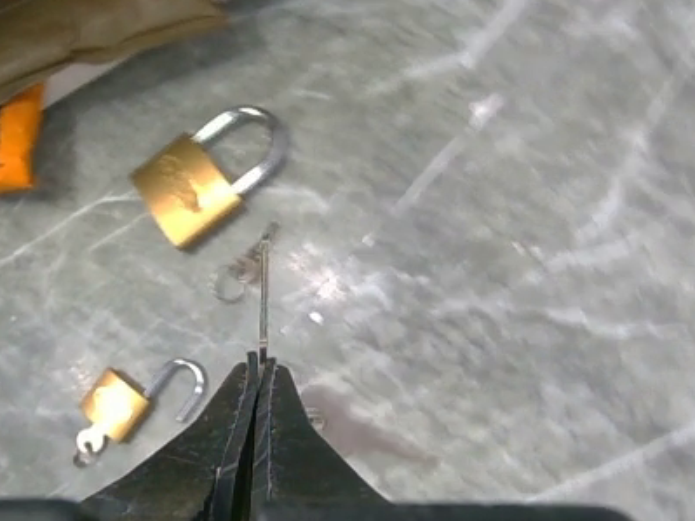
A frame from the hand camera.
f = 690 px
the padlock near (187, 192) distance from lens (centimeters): 43.3
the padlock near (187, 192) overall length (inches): 4.1
